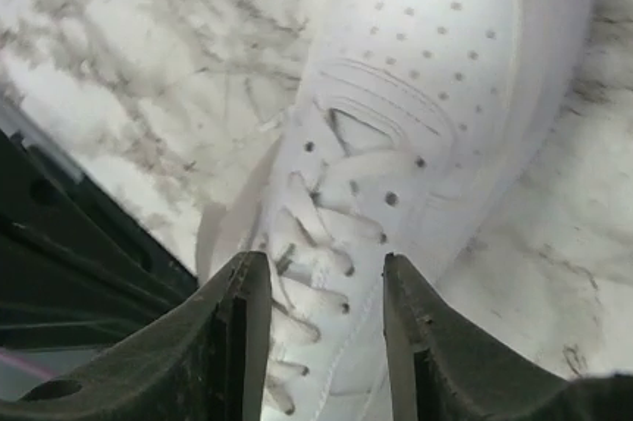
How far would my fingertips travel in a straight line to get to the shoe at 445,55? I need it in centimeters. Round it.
8
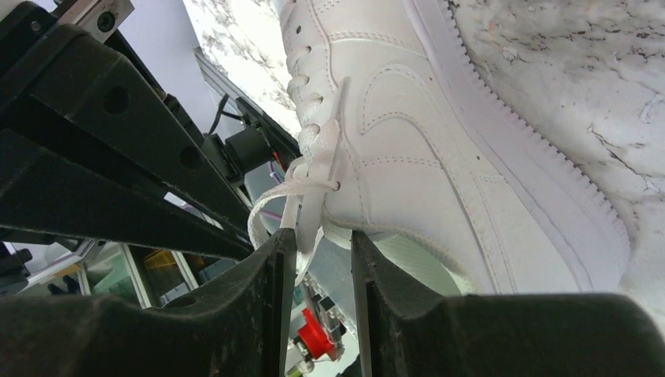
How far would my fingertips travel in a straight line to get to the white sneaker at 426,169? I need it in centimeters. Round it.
5
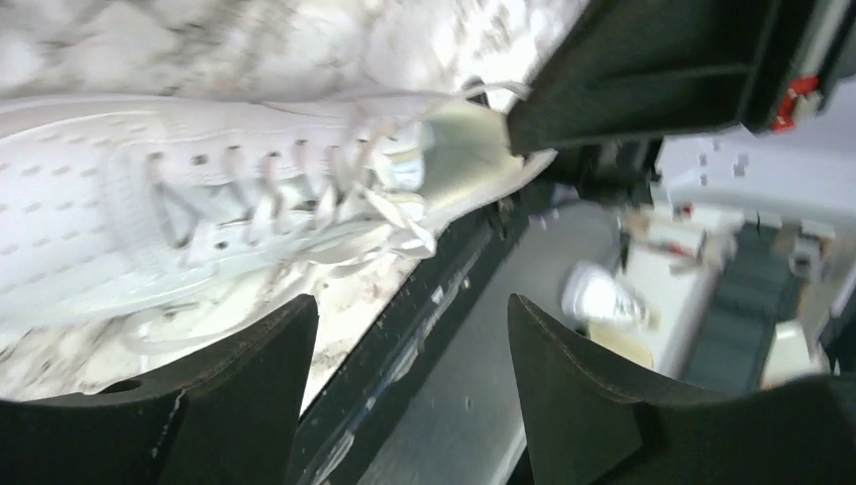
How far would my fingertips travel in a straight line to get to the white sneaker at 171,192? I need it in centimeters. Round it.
10
